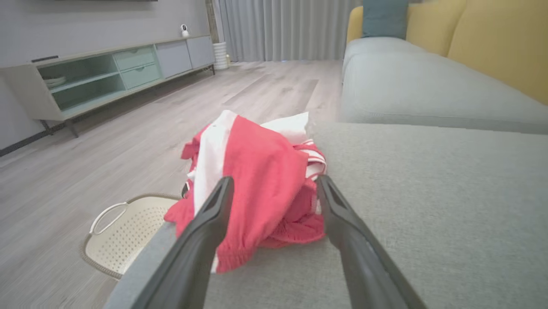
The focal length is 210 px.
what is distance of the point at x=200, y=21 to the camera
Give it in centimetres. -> 295 cm
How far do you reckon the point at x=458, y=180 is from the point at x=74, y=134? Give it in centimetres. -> 203 cm
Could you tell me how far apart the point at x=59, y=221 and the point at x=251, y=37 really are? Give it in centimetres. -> 364 cm
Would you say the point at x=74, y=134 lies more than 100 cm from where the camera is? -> yep
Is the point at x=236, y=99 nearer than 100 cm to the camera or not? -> nope
